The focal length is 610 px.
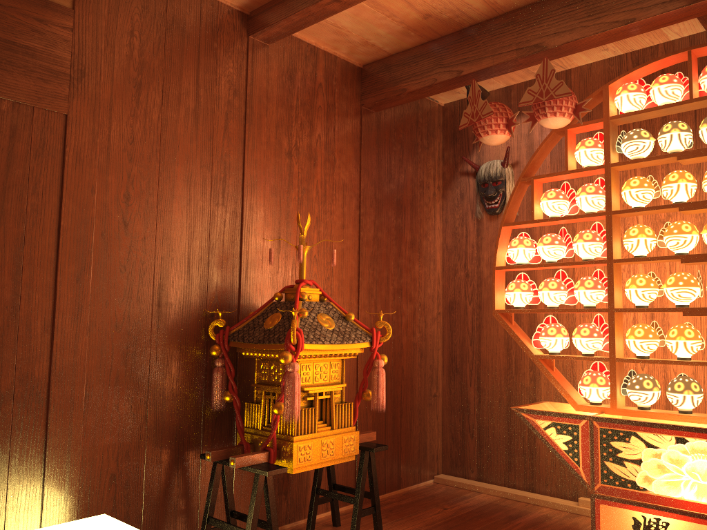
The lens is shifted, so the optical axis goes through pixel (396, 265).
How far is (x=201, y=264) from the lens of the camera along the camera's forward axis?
2737 mm

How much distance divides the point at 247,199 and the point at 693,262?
201cm

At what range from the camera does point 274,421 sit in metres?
2.46

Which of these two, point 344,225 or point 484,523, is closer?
point 484,523

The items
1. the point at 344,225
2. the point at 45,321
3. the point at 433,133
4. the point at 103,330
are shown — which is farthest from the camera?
the point at 433,133

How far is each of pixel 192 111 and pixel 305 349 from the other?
47.4 inches

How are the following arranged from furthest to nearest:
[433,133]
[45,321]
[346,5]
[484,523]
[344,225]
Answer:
[433,133], [344,225], [484,523], [346,5], [45,321]

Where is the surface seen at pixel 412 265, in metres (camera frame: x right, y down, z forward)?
(0.10, 0.00, 3.89)

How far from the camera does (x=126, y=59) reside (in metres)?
2.52

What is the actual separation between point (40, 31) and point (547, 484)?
3.31 m

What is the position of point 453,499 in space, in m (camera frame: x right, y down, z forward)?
(0.33, 1.36, 3.52)

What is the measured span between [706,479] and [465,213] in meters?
2.20

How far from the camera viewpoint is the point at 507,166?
383 cm

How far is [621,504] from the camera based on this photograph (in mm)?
2513

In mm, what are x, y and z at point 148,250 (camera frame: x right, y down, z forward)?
(-1037, -62, 2551)

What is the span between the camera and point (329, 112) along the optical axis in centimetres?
340

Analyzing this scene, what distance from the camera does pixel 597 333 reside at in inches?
110

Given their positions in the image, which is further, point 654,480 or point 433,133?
point 433,133

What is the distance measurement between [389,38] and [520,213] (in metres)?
1.31

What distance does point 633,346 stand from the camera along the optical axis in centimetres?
265

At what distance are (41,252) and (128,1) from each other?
1.12 meters

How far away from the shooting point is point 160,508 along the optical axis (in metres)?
2.53

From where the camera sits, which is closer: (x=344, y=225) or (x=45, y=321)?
(x=45, y=321)
